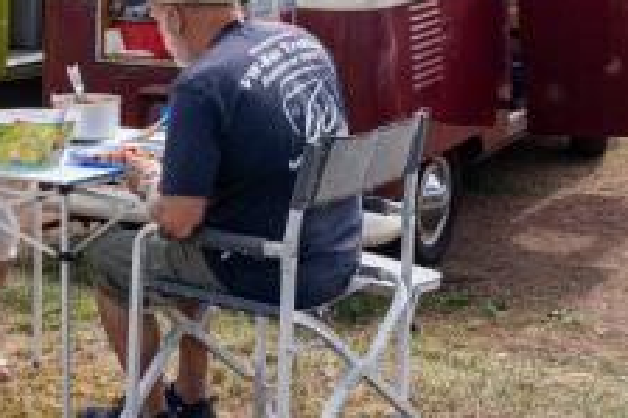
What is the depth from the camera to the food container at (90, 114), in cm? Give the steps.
Edge pixels: (52, 104), (121, 104)
Real span across the view ≈ 19.9 cm
Span in the image = 121 − 52 = 69 px
Focal length ≈ 1780 px
Distance from the camera = focal length × real span / span in the image = 1780 × 19.9 / 69 = 513.4 cm
